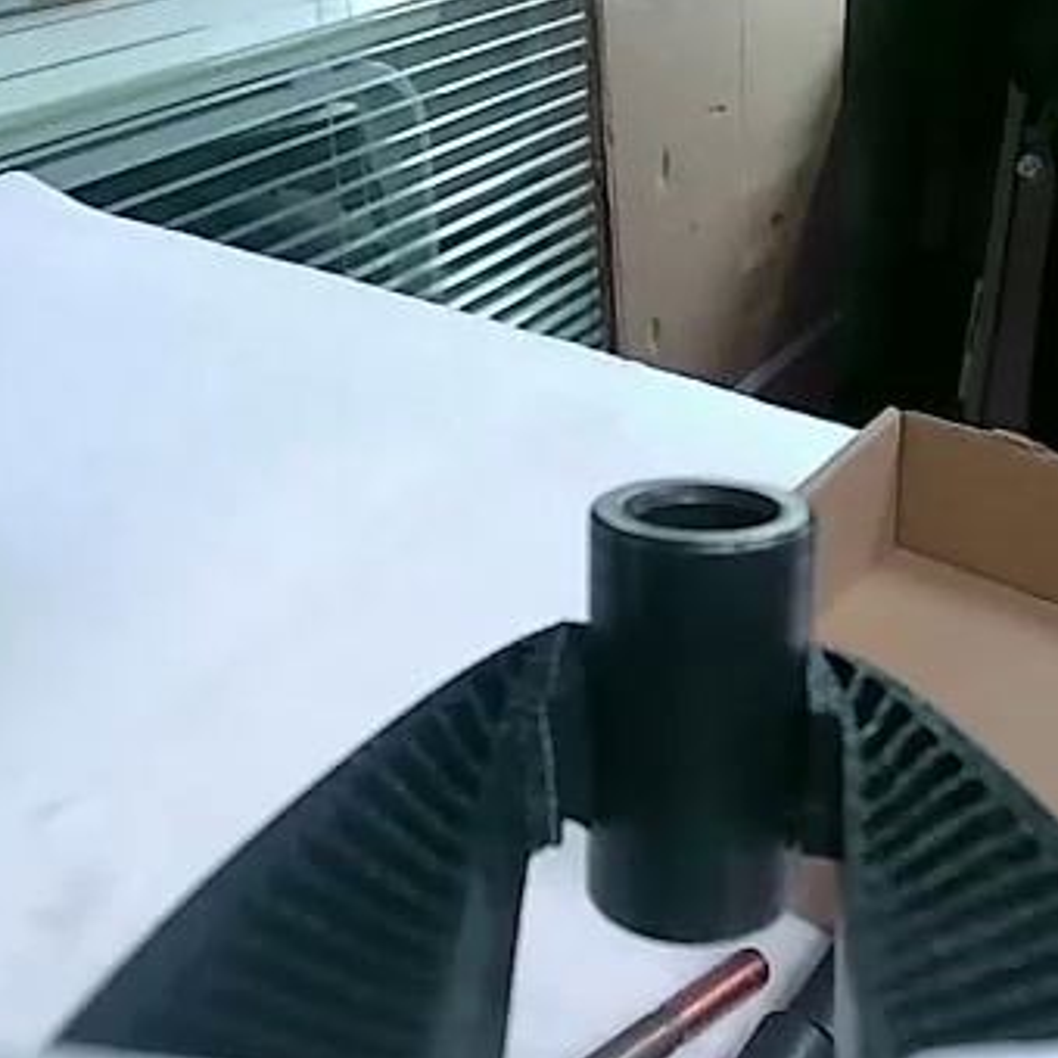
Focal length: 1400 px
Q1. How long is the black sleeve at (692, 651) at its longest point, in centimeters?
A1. approx. 4.3 cm

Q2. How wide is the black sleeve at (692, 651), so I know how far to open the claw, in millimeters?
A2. approx. 19 mm

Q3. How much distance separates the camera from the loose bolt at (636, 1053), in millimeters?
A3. approx. 292 mm

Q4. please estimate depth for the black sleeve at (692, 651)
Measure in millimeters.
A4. approx. 120 mm

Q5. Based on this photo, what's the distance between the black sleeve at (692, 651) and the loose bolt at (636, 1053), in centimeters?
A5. approx. 20.3 cm

